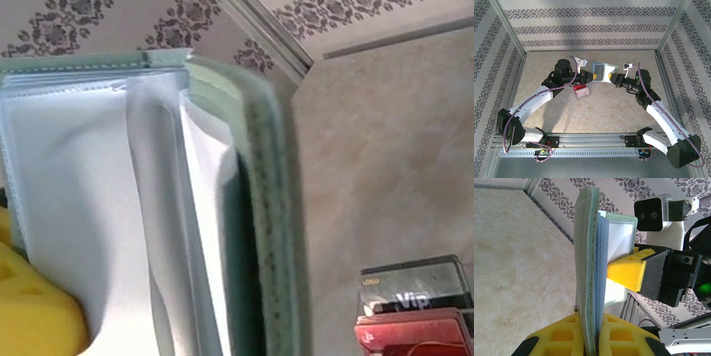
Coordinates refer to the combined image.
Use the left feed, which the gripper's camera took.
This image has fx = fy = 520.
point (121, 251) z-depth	139 mm.
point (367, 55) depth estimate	776 mm.
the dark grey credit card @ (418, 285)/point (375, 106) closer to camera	The dark grey credit card @ (418, 285).
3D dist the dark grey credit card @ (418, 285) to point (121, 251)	286 mm.
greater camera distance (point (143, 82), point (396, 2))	Point (396, 2).
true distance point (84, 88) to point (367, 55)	708 mm.
